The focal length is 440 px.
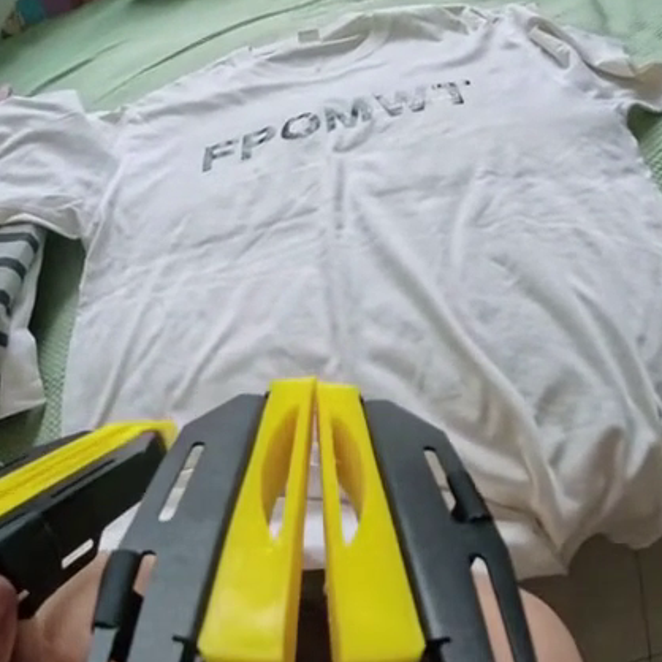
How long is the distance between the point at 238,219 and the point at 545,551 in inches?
17.32

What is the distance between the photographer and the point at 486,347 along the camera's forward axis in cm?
33.1

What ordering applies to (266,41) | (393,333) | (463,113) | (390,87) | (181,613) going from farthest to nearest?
(266,41) → (390,87) → (463,113) → (393,333) → (181,613)

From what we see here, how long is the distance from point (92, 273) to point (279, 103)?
0.33 m

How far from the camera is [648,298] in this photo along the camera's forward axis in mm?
316

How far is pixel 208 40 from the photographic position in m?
0.77

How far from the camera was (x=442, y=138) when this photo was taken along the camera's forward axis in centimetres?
44.9

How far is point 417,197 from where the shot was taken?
41.9cm

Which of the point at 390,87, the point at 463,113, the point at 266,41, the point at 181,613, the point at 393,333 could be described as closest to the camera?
the point at 181,613

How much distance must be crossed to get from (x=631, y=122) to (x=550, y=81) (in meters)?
0.11

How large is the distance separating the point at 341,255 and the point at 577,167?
255 millimetres

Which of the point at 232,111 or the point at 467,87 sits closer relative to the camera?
the point at 467,87

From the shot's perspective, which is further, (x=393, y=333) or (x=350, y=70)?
(x=350, y=70)

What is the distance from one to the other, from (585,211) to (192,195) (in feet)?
1.40

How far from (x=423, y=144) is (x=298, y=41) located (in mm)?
341

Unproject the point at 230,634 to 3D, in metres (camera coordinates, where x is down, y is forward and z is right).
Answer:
(0.045, 0.055, -0.015)

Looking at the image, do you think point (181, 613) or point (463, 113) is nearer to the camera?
point (181, 613)

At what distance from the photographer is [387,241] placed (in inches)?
15.70

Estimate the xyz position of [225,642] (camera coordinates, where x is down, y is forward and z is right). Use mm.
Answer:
(46, 54, -16)

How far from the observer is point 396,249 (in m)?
0.39

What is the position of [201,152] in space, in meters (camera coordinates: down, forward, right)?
(-0.238, 0.552, -0.167)

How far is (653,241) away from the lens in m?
0.34

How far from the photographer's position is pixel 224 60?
66.8cm
